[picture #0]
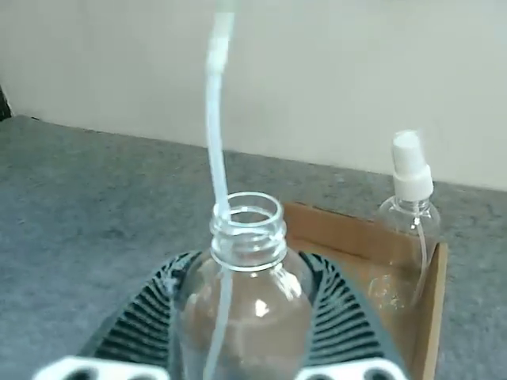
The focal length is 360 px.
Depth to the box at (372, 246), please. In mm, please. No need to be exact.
about 314 mm
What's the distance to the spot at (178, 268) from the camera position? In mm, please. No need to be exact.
about 107 mm
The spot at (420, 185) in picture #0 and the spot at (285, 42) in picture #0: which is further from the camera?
the spot at (285, 42) in picture #0
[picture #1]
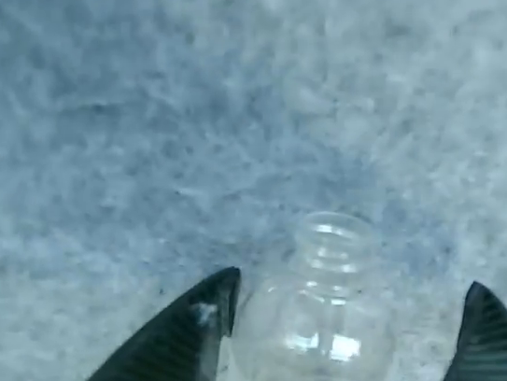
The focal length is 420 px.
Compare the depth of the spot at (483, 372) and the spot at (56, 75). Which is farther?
the spot at (56, 75)
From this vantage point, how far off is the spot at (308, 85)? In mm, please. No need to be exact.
about 104 mm
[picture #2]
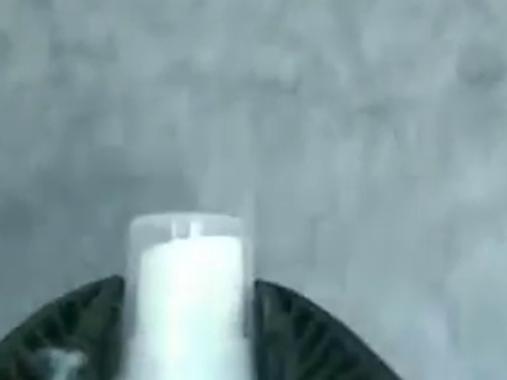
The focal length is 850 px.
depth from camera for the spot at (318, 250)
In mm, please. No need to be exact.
about 134 mm
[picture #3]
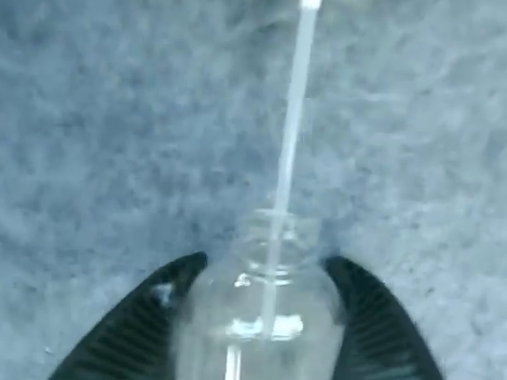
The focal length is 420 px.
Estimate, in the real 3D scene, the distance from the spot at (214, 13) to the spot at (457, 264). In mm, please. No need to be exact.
about 93 mm
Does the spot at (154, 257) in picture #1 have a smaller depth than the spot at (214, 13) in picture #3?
no
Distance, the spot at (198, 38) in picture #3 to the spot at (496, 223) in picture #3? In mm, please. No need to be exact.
about 92 mm
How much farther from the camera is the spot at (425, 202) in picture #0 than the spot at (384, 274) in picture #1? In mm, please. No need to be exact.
107 mm
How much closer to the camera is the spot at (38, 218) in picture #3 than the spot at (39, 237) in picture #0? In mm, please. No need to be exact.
259 mm
